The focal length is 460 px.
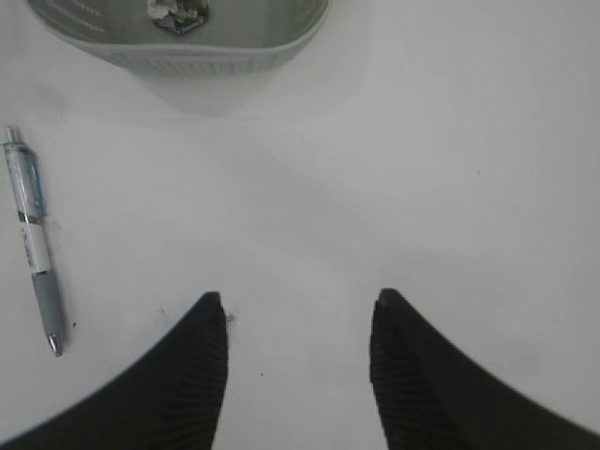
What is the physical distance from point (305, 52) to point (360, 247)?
14.2 centimetres

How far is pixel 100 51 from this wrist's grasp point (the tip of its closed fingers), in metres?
0.17

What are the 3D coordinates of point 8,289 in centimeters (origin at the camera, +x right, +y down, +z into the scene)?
(-19.0, 5.3, 30.1)

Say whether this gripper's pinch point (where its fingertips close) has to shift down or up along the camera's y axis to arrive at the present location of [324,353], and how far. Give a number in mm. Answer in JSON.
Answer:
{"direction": "down", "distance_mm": 78}

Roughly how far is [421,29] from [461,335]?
0.726 ft

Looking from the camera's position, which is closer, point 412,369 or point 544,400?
point 412,369

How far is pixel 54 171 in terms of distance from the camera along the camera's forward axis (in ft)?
0.99

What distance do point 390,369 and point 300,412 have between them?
25.1 centimetres

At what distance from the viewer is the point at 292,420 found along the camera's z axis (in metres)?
0.32

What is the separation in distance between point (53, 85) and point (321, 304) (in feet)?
0.75

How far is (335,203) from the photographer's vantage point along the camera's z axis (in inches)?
12.73

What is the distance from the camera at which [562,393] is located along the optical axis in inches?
13.65

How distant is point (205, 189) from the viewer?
1.028 ft

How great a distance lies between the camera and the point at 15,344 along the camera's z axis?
303 millimetres

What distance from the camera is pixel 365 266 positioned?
327 mm

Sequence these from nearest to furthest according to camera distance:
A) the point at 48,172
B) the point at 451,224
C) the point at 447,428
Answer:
the point at 447,428, the point at 48,172, the point at 451,224

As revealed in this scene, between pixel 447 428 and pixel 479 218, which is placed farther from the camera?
pixel 479 218

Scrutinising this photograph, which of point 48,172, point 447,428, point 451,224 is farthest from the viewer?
point 451,224

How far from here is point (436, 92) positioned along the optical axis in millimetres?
330

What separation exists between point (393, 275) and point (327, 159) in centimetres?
9.5

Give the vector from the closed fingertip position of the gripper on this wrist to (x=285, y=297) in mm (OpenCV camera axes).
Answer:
(-10, 38, 200)

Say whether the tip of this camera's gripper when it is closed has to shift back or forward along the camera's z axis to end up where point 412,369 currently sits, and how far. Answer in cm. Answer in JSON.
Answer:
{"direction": "back", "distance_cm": 3.7}

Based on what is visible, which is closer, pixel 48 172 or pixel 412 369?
pixel 412 369

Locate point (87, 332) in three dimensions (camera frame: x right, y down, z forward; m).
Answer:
(-0.142, 0.083, 0.308)

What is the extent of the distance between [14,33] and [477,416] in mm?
342

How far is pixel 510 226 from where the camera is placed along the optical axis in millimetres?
338

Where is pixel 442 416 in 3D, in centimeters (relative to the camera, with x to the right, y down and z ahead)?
(2.1, 3.1, 6.8)
